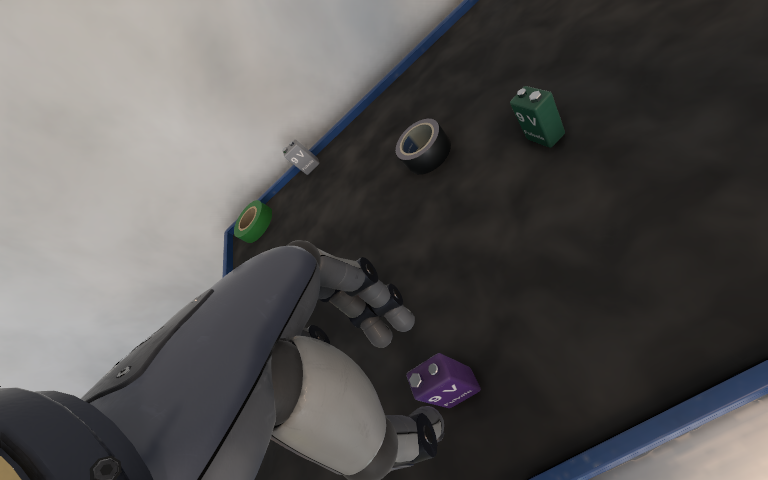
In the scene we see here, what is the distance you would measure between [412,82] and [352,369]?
413 mm

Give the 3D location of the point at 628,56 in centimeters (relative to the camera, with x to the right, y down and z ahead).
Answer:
(18.9, -14.2, 26.5)

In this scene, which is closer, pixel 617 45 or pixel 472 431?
pixel 472 431

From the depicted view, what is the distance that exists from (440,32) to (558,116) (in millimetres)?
267

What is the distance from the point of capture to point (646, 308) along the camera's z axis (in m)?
0.19

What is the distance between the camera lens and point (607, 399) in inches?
7.04

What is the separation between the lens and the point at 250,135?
487 mm

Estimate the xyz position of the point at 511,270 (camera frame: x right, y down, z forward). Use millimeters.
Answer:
(90, 22, 243)

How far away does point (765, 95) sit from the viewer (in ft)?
0.65

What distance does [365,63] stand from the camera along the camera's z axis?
46.9cm

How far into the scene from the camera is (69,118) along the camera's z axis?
41.0 centimetres

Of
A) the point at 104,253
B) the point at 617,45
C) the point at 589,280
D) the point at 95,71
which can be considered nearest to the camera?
the point at 589,280

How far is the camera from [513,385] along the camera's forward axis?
0.21 m

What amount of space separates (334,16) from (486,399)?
446mm

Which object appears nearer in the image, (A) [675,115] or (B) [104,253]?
(A) [675,115]

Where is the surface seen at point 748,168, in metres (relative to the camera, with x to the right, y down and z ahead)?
(0.199, -0.039, 0.188)

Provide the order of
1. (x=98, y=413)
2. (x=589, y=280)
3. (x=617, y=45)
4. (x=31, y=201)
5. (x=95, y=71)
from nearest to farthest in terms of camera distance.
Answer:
1. (x=98, y=413)
2. (x=589, y=280)
3. (x=617, y=45)
4. (x=95, y=71)
5. (x=31, y=201)

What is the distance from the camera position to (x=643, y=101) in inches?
9.49

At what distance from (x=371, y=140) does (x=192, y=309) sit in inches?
14.50

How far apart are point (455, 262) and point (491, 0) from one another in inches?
13.60

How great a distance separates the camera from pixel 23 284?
21.00 inches

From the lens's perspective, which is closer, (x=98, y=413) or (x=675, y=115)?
(x=98, y=413)

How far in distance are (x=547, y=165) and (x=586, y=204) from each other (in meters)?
0.05
